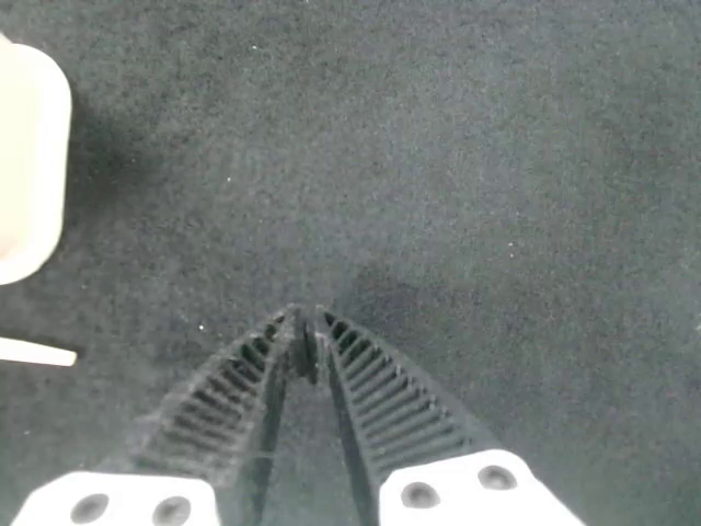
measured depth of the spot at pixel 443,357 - 14.5 centimeters
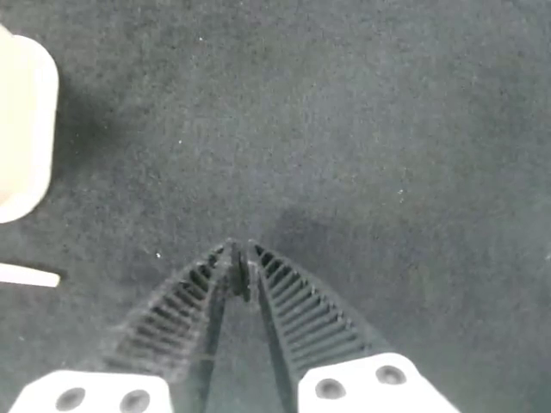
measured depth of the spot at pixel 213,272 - 11.5 centimeters
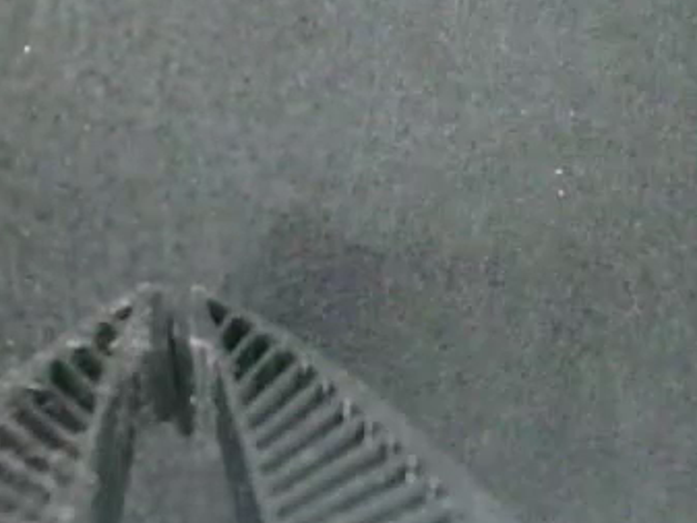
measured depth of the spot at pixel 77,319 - 14.0 centimeters
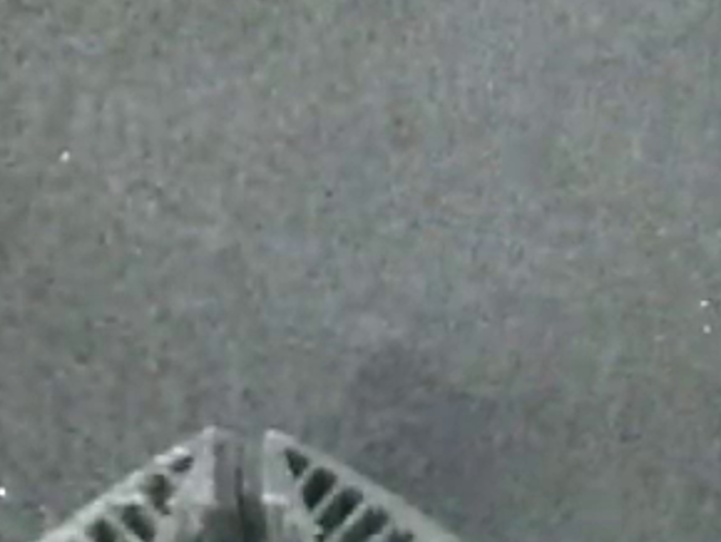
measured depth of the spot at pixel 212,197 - 14.8 centimeters
